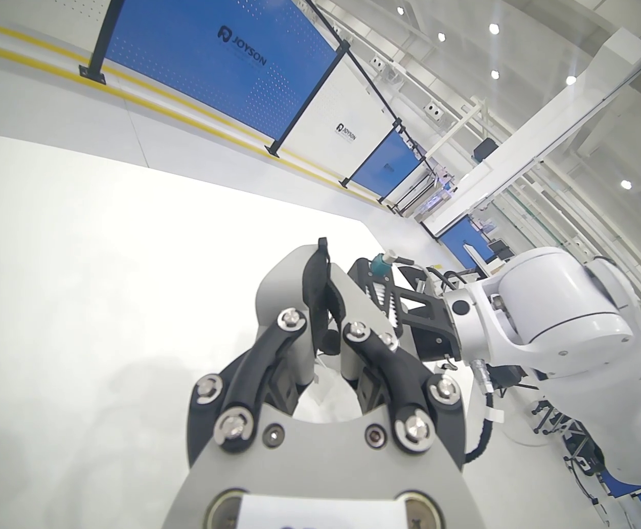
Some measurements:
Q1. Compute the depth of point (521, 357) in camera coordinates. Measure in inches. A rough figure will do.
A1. Approx. 8in

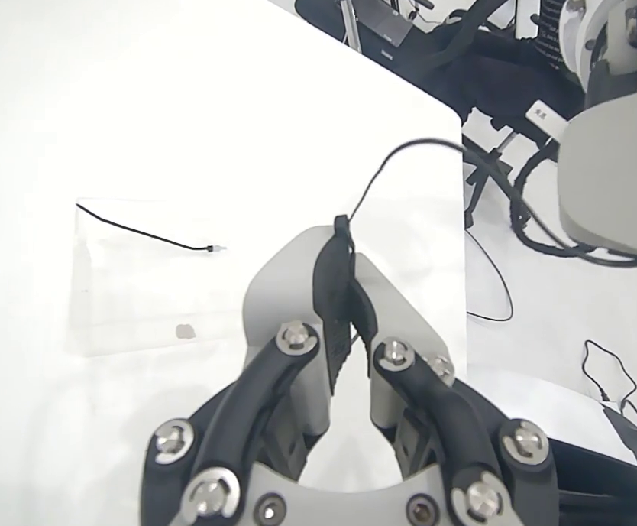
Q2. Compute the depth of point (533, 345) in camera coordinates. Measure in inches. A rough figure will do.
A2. Approx. 52in

